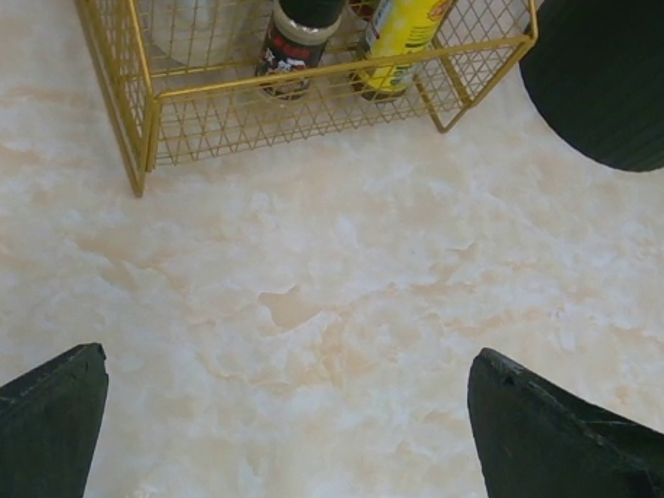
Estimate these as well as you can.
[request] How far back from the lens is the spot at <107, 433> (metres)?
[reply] 0.351m.
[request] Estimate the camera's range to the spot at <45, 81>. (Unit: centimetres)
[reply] 42.6cm.
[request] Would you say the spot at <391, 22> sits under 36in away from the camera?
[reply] Yes.
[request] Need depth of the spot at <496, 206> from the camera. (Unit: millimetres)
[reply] 509mm.
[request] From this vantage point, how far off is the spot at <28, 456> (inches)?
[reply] 4.0in.
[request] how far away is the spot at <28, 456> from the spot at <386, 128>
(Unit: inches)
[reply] 17.2in.
